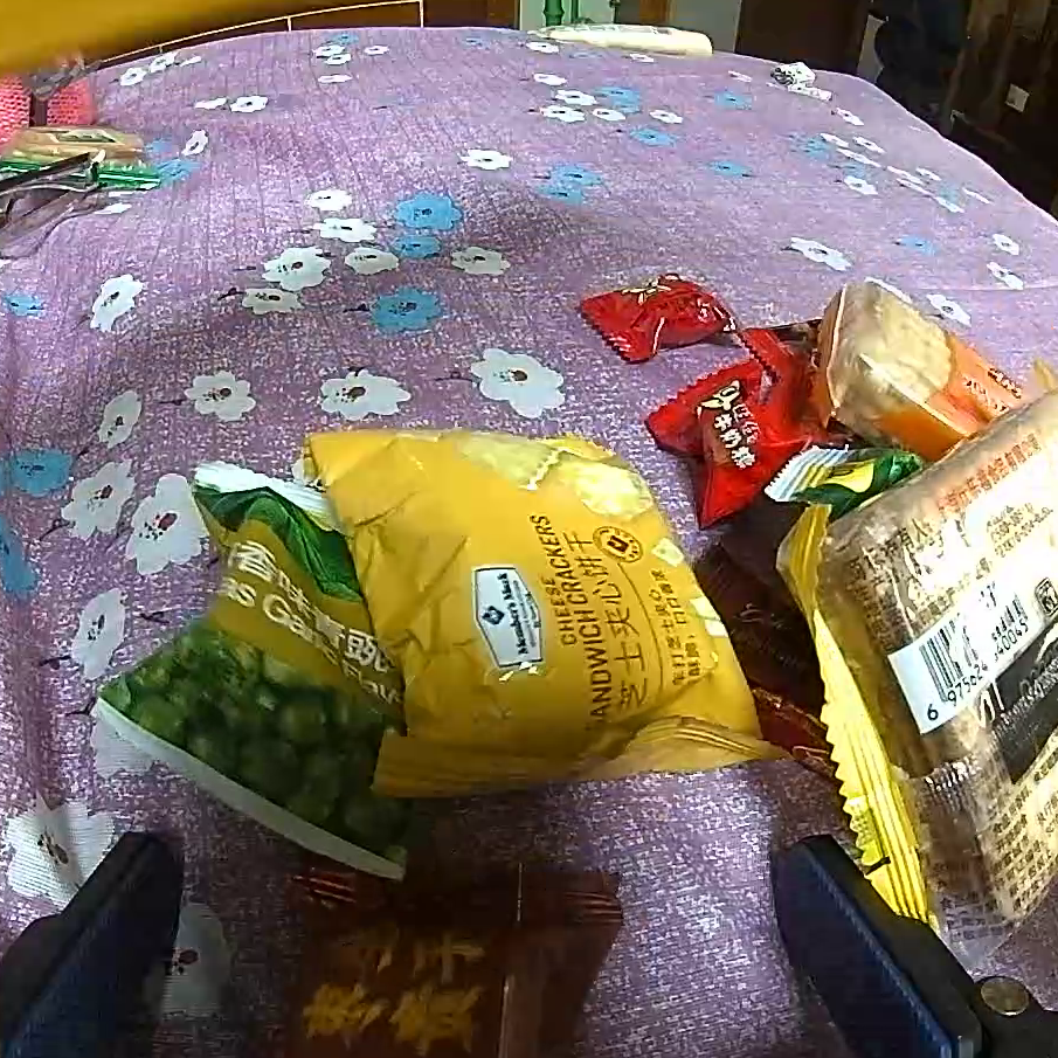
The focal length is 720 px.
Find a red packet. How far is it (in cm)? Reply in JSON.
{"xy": [668, 312], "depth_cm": 17.9}
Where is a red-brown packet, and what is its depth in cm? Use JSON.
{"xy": [492, 961], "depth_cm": 8.1}
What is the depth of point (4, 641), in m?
0.12
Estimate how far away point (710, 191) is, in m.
0.26
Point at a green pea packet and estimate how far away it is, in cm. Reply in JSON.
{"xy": [271, 703], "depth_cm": 9.7}
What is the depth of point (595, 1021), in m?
0.10
